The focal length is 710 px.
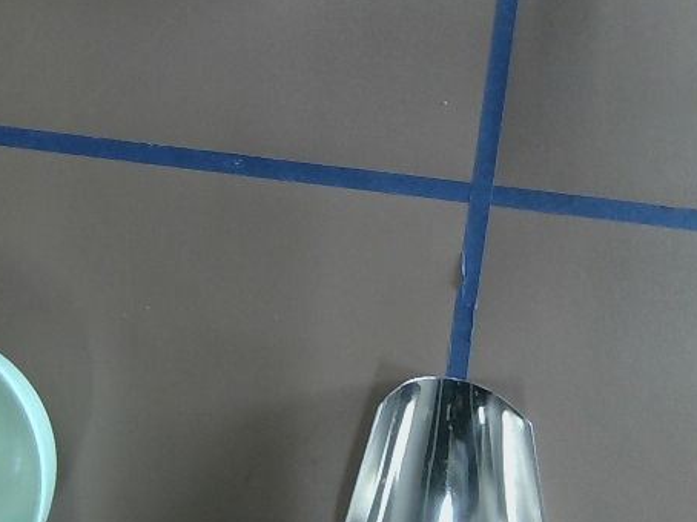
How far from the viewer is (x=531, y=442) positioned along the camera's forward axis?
1.100 feet

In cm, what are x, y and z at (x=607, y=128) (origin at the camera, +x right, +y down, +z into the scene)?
(12.4, -6.3, 34.6)

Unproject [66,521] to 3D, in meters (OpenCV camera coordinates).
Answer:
(-0.139, 0.129, 0.342)

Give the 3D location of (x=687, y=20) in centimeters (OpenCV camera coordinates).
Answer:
(16.1, -11.5, 34.8)

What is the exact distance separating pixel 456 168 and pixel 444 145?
13 millimetres

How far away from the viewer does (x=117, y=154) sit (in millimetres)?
347

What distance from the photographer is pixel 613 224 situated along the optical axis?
1.131ft

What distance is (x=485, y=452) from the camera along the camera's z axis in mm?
324

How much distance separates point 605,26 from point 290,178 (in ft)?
0.55

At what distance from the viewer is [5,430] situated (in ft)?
1.11

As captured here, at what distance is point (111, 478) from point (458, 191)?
0.723ft

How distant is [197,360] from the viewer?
344 mm

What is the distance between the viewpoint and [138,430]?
34.3 centimetres

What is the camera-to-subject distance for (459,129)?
0.35m

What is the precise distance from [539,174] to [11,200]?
0.26 meters

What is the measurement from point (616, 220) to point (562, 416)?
0.10m

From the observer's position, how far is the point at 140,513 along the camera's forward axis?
34.2cm

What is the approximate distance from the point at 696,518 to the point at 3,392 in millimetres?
338
